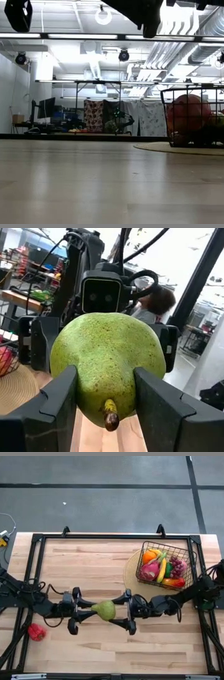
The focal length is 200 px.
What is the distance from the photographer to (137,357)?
0.378ft

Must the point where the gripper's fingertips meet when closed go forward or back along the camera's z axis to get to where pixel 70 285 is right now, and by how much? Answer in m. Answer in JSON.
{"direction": "forward", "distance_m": 0.410}

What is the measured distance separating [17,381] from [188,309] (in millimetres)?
501

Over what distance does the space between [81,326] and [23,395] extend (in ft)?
1.308

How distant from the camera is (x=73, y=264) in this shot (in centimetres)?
48.6

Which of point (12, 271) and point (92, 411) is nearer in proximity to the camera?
point (92, 411)

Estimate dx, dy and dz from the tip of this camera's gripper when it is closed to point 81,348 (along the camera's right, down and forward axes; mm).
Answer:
(-15, -15, 2)

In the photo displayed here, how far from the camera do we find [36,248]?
4816mm

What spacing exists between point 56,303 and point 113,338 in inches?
18.61

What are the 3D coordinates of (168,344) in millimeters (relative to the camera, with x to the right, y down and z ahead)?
(63, 5, 238)

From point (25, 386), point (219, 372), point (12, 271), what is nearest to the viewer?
point (25, 386)

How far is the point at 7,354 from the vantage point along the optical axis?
44.3 cm

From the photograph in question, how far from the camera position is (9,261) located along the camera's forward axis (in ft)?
15.553

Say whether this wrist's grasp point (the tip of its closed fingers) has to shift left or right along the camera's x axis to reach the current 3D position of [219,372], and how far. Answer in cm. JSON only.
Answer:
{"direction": "right", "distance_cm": 131.0}

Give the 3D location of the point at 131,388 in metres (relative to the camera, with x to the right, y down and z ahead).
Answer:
(0.009, 0.023, 0.097)

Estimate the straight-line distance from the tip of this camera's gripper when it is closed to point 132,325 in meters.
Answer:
0.035

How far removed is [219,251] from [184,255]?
4.322 m

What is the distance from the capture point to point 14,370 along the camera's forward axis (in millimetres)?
517

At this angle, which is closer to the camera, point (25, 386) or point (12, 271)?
point (25, 386)

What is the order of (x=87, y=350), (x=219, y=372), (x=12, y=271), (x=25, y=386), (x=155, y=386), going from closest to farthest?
(x=155, y=386)
(x=87, y=350)
(x=25, y=386)
(x=219, y=372)
(x=12, y=271)

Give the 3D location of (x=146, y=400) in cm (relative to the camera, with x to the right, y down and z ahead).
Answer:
(1.4, 2.5, 8.5)

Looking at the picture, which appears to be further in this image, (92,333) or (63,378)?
(92,333)

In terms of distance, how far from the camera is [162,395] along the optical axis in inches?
2.93

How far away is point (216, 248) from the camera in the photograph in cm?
55.4

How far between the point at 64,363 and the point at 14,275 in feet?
18.384

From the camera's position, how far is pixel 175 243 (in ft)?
14.348

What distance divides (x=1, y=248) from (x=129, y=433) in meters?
5.525
